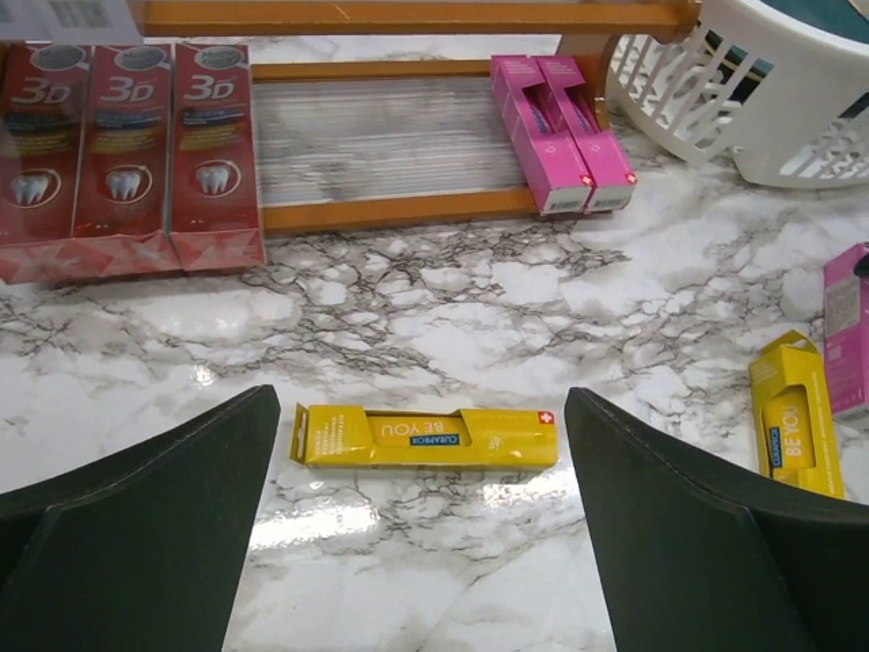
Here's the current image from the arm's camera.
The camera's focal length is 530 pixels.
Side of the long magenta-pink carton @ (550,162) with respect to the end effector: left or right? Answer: right
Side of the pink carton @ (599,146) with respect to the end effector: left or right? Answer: right
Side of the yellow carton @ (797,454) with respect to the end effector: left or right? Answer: right
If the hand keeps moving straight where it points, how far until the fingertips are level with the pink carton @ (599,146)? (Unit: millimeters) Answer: 318 millimeters
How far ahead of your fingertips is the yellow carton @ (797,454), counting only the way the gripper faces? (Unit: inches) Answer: 3.5 inches
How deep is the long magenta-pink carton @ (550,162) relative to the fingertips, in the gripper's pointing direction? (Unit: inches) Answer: 11.5 inches
